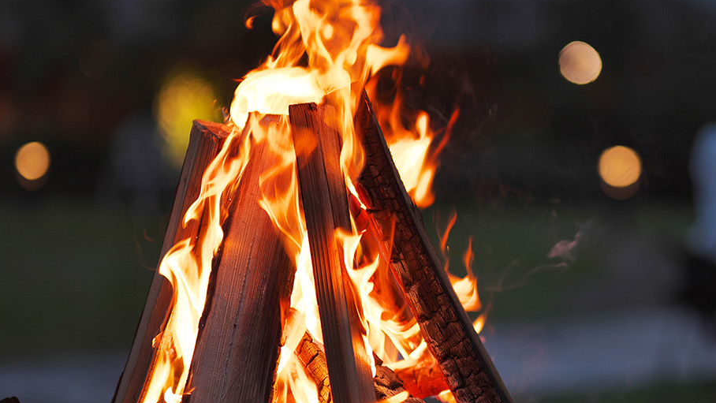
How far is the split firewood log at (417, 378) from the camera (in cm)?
240.0
